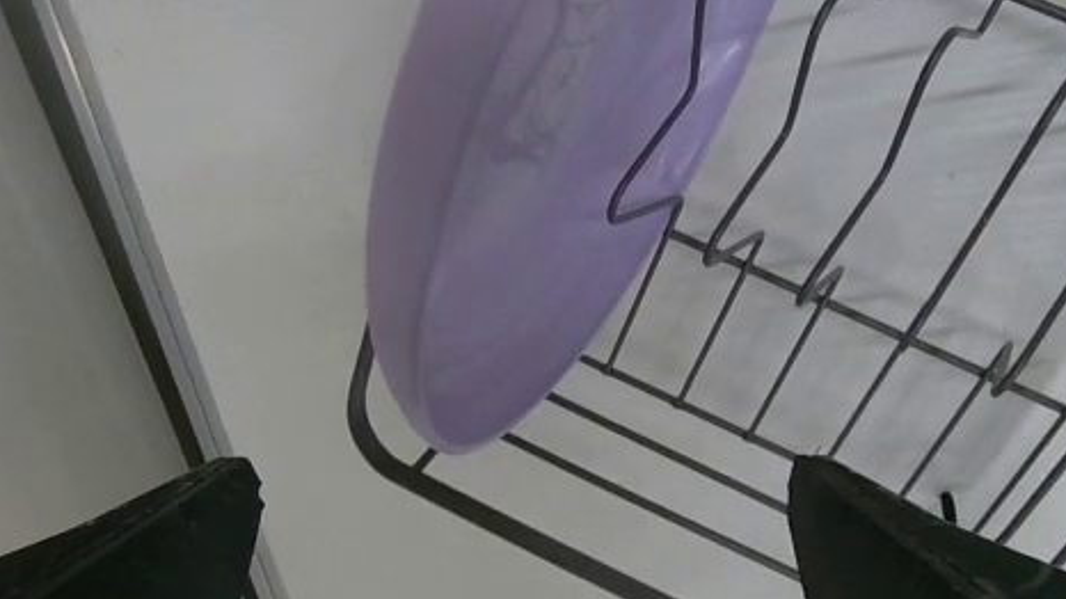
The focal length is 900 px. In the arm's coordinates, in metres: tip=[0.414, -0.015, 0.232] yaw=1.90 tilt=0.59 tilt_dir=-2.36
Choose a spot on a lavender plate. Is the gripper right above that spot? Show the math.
Lavender plate: at (547, 65)
Where the gripper would land: (689, 232)
Gap right in the image ~ -0.017 m
Gap up in the image ~ 0.062 m
Image right, in the arm's axes = (cos(yaw), sin(yaw)) = (cos(1.90), sin(1.90)) = (-0.323, 0.946)
Image up, in the arm's axes = (-sin(yaw), cos(yaw)) = (-0.946, -0.323)
Move = gap right * image right + gap up * image up = -0.017 * (-0.323, 0.946) + 0.062 * (-0.946, -0.323) = (-0.053, -0.036) m
Goal = tip + move = (0.414, -0.015) + (-0.053, -0.036) = (0.361, -0.051) m
Length of the move = sqrt((-0.053)**2 + (-0.036)**2) = 0.064 m
Lined up (within 0.02 m)? 0.064 >= 0.02, so no
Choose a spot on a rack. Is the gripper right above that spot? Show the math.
Rack: at (1009, 364)
Where the gripper would land: (689, 232)
Gap right in the image ~ 0.117 m
Gap up in the image ~ -0.043 m
Image right, in the arm's axes = (cos(yaw), sin(yaw)) = (cos(1.90), sin(1.90)) = (-0.323, 0.946)
Image up, in the arm's axes = (-sin(yaw), cos(yaw)) = (-0.946, -0.323)
Move = gap right * image right + gap up * image up = 0.117 * (-0.323, 0.946) + (-0.043) * (-0.946, -0.323) = (0.003, 0.125) m
Goal = tip + move = (0.414, -0.015) + (0.003, 0.125) = (0.417, 0.110) m
Length of the move = sqrt(0.003**2 + 0.125**2) = 0.125 m
Lined up (within 0.02 m)? 0.125 >= 0.02, so no
